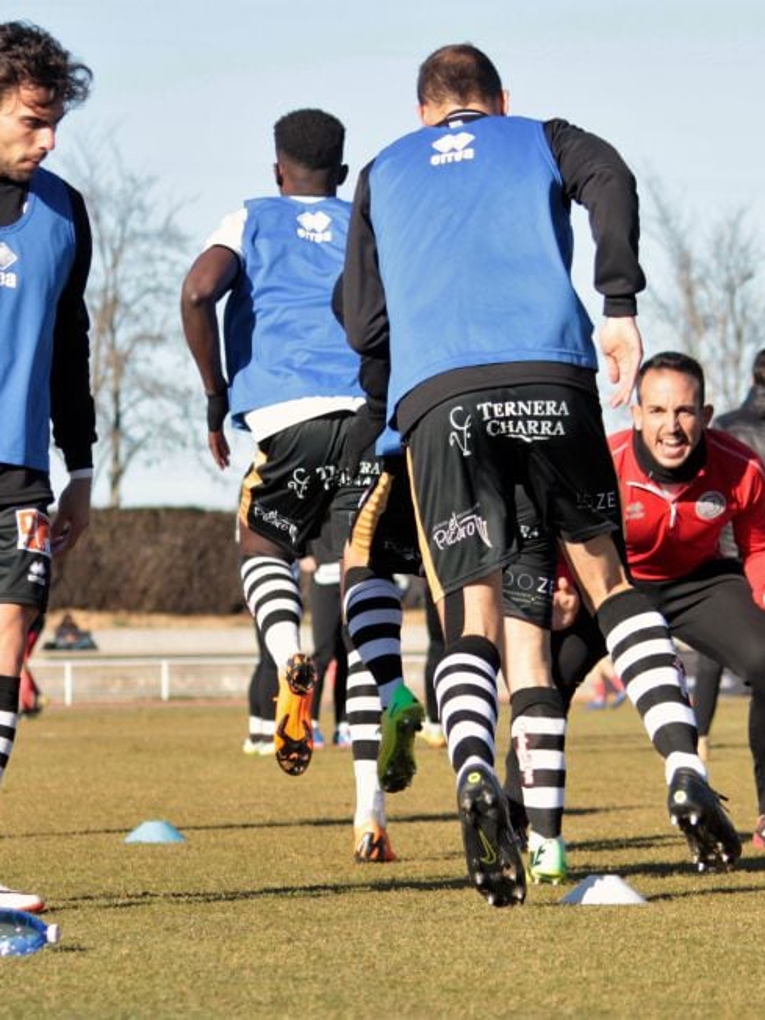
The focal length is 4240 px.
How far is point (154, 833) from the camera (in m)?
16.281
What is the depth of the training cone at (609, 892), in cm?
1140.6
